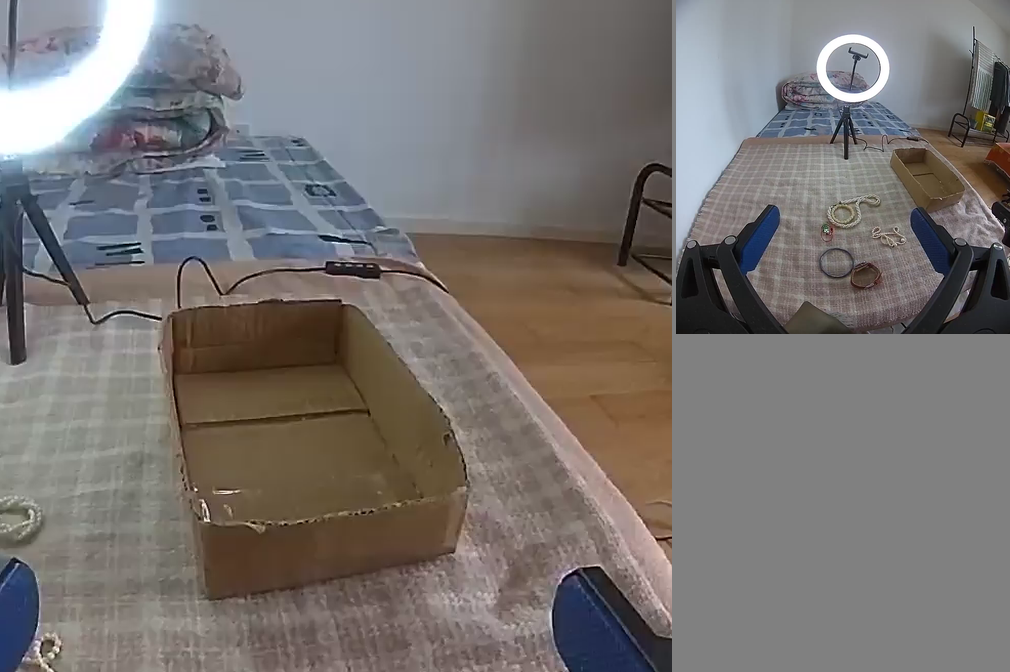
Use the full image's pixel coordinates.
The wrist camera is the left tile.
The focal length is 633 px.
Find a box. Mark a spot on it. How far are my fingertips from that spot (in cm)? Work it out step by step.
Where the fingertips would meet: pixel (294, 553), depth ≈ 12.9 cm
Box: pixel (316, 446), depth ≈ 47.7 cm
Forward = object depth - fingertip depth = 47.7 - 12.9 = 34.8 cm
Right of the fingertips ≈ 2.0 cm
Down from the fingertips ≈ 1.4 cm
Straight-line distance = sqrt(forward^2 + right^2 + down^2) = sqrt(34.8^2 + 2.0^2 + 1.4^2) = 34.9 cm
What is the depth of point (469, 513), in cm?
43.2
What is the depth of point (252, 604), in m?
0.354
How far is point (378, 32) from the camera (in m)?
1.646
